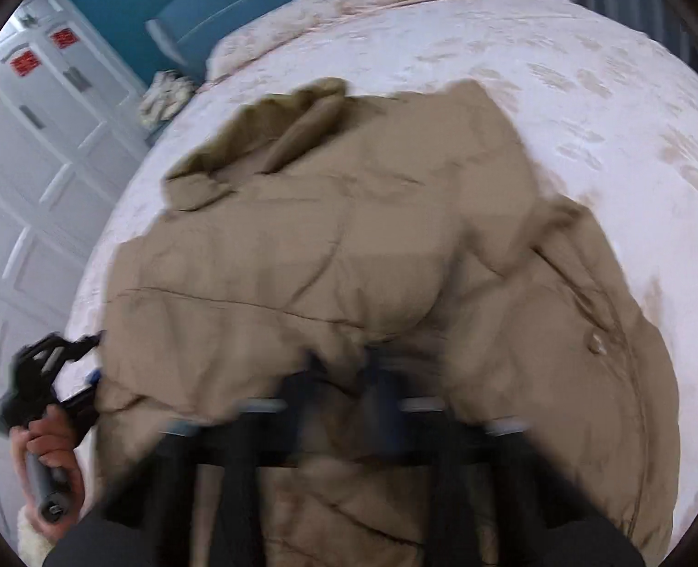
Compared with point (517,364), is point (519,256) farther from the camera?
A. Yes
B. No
A.
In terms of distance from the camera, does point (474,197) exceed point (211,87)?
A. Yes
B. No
B.
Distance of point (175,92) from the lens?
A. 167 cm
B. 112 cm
B.
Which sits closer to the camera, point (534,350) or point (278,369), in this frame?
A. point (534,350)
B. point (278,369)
A.
